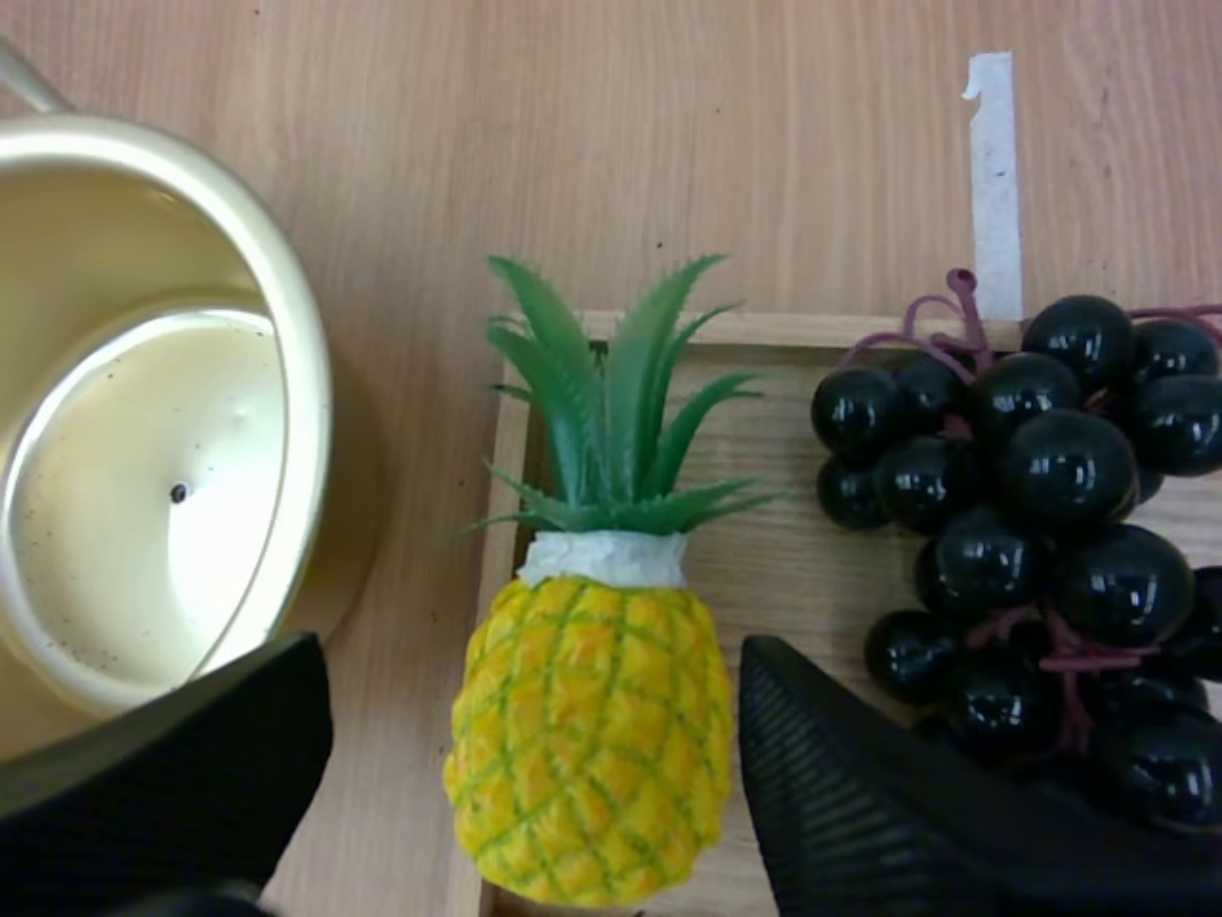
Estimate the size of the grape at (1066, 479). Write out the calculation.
Physical size ≈ 2.1 cm
Edge pixels: (1050, 411), (1079, 528)
Apparent size = √((1079 - 1050)² + (528 - 411)²) = 121 px
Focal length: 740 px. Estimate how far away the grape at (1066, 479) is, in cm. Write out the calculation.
Depth = focal length × physical size / apparent size = 740 × 2.1 / 121 = 12.8 cm
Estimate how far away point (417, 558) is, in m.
0.213
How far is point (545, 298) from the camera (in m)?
0.147
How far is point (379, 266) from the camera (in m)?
0.233
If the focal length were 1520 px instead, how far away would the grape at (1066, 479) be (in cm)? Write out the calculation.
Depth = focal length × physical size / apparent size = 1520 × 2.1 / 121 = 26.4 cm
